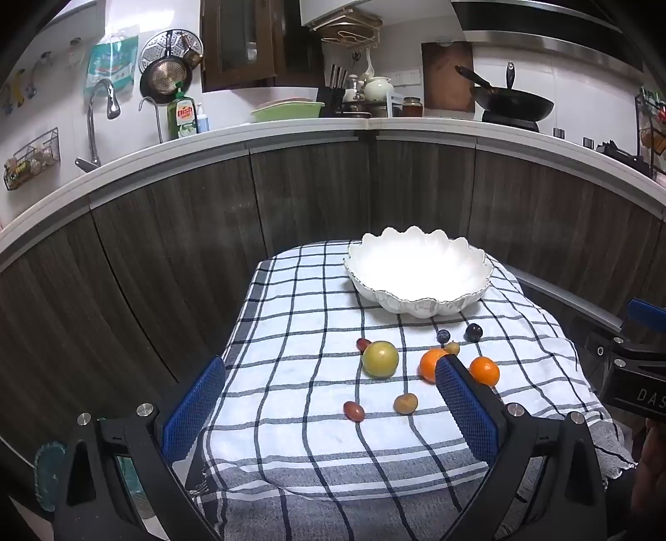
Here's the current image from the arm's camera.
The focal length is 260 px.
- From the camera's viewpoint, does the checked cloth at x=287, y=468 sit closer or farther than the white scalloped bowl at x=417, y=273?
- closer
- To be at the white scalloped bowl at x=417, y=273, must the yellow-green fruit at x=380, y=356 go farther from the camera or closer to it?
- farther
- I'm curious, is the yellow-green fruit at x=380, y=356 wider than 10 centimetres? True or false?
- false
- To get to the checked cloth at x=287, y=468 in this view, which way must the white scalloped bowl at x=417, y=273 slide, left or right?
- left
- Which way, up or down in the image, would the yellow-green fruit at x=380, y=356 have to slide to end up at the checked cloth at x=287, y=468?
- down
